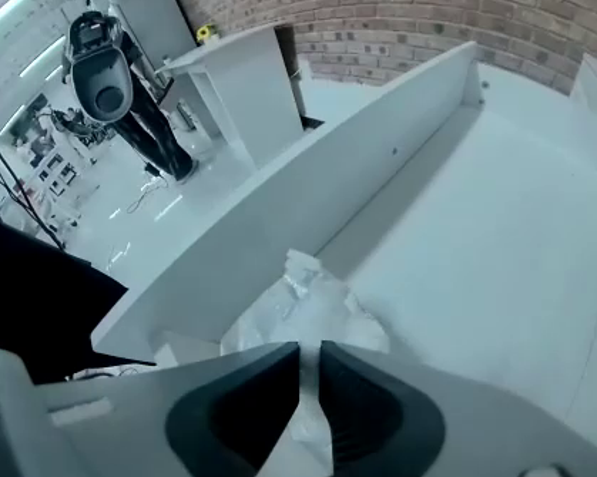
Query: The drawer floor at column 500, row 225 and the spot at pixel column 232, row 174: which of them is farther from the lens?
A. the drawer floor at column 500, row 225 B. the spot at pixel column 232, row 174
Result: B
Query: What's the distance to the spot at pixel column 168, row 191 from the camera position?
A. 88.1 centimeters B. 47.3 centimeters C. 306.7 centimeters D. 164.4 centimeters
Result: D
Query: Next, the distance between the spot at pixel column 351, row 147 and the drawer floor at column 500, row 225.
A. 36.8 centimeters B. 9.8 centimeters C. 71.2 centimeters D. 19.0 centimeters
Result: D
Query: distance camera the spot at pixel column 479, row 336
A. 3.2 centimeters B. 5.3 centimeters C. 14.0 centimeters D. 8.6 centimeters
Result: C
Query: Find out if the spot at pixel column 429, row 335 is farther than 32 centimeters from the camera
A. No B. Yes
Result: A
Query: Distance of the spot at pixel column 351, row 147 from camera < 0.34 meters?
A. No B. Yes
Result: B
